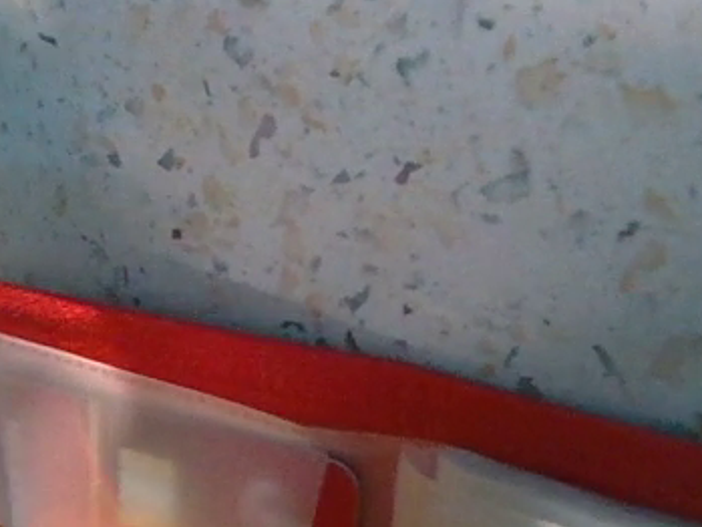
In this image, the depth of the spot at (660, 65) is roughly 0.07 m.
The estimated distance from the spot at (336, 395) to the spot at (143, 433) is 0.03 m.
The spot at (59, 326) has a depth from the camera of 0.10 m.
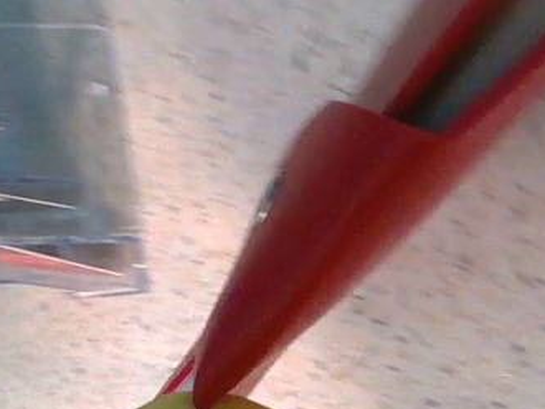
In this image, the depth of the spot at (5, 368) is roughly 0.35 m.
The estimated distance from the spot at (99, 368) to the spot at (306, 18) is 0.18 m.
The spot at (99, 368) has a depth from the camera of 0.28 m.
